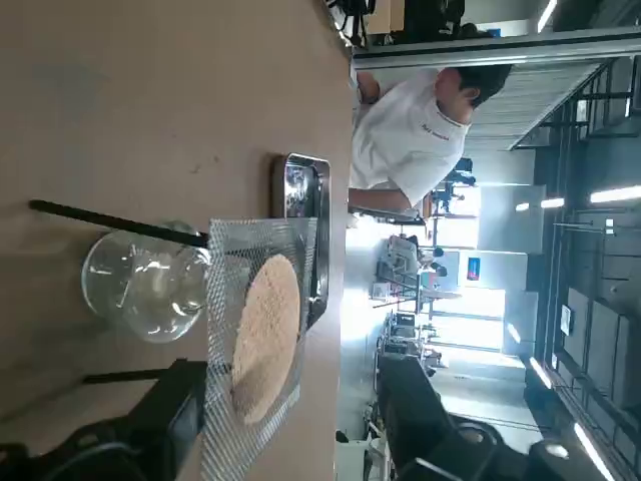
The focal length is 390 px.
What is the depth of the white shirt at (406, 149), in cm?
156.4
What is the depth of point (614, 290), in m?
4.667
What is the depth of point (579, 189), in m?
5.477
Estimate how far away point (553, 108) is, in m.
4.863
